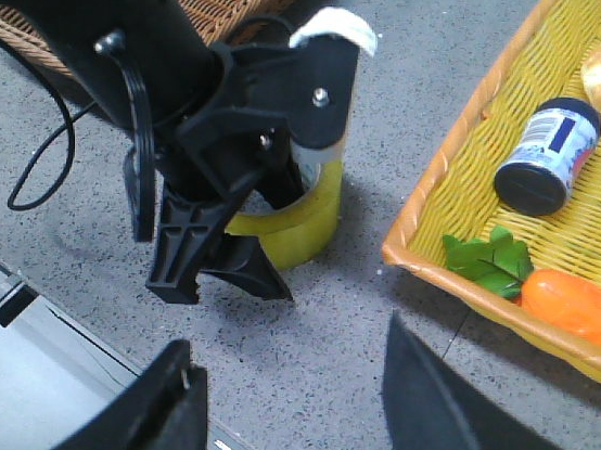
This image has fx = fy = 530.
> If a cloth were dragged sideways across the view toward the left, which would be the final one it met, the yellow tape roll at column 295, row 232 or the toy carrot at column 562, row 299?
a: the toy carrot
b: the yellow tape roll
b: the yellow tape roll
> Seen from the camera, is the motion right or left when the hand shifts sideways from where the toy carrot at column 562, row 299 is to where the yellow tape roll at column 295, row 232 is?
a: right
b: left
b: left
> Were the yellow basket at column 584, row 240 exchanged with an item placed at the very middle of the picture, in which direction, left or right, would the item be carried?
a: right
b: left
a: right
